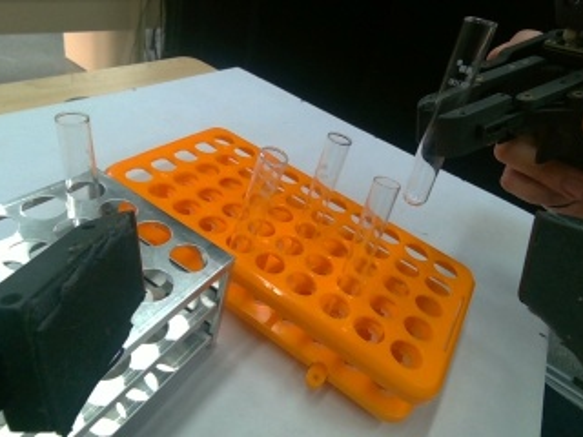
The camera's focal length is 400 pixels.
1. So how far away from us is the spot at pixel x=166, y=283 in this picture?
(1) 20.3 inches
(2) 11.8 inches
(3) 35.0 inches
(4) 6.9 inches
(4) 6.9 inches
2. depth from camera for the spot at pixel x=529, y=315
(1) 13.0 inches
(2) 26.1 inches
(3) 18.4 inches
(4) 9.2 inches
(1) 13.0 inches
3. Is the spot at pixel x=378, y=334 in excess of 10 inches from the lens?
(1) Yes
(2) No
(2) No
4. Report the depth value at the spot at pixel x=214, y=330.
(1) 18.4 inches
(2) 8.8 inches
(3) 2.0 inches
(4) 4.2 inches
(2) 8.8 inches
